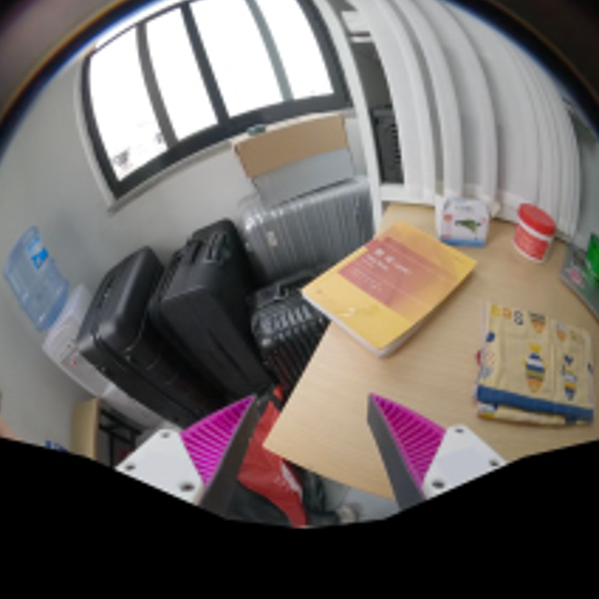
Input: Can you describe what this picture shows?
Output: A fisheye view shows a gripper with two pink-ribbed fingers near a light wooden table holding a thick yellow book, a red-lidded tub, a small box and a folded patterned cloth item, with suitcases and a water dispenser by the wall.
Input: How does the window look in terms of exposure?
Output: The window panes are very bright and look washed out.
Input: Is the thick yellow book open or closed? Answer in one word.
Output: Closed
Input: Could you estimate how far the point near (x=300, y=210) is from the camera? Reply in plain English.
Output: Looking through the camera, the point near (x=300, y=210) is about 71.5 centimeters away.
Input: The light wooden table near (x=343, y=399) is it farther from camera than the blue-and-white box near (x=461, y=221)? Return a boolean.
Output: False
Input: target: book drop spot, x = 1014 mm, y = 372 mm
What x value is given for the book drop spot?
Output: The x value given for the book drop spot is 1014 mm.
